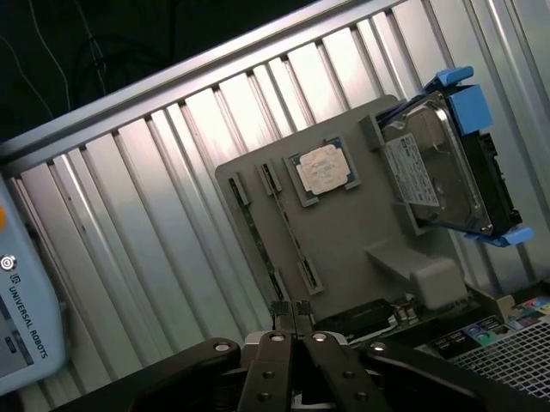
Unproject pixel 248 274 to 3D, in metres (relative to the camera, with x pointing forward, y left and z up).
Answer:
(0.373, 0.028, -0.071)

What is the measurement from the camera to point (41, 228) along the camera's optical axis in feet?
1.228

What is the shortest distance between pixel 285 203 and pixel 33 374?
313 millimetres

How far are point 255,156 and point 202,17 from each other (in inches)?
38.16

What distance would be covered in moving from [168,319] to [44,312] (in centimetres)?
12.2

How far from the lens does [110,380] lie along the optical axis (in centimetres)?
38.4

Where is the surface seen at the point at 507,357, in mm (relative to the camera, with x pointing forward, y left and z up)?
(293, -204, -129)

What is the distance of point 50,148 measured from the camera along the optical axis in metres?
0.367

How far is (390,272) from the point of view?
295 mm

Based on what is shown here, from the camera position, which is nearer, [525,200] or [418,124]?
[418,124]

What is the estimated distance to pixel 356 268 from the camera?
0.363 meters

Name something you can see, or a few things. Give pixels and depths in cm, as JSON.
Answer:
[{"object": "pendant", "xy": [19, 317], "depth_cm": 34.0}, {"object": "CPU", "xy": [324, 168], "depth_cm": 34.4}, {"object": "table", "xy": [155, 197], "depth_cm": 36.9}, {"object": "drive", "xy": [438, 168], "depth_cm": 24.1}]

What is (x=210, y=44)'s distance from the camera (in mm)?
1097

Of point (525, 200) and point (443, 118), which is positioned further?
point (525, 200)

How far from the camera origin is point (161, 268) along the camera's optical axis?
0.374 meters

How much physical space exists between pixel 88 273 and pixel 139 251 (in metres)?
0.065

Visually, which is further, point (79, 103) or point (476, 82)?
point (79, 103)

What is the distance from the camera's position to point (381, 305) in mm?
322
